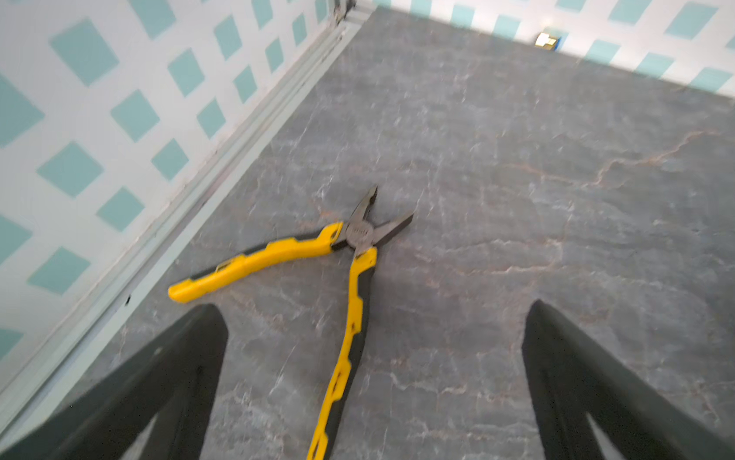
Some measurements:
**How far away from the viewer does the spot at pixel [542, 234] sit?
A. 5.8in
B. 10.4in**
B. 10.4in

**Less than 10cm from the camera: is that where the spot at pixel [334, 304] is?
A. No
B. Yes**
A. No

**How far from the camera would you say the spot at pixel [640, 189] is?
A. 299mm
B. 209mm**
A. 299mm

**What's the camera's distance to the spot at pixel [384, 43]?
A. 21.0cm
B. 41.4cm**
B. 41.4cm

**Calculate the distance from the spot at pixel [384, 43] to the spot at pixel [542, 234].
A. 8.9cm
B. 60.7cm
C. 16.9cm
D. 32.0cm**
D. 32.0cm

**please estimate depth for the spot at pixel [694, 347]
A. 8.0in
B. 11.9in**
A. 8.0in

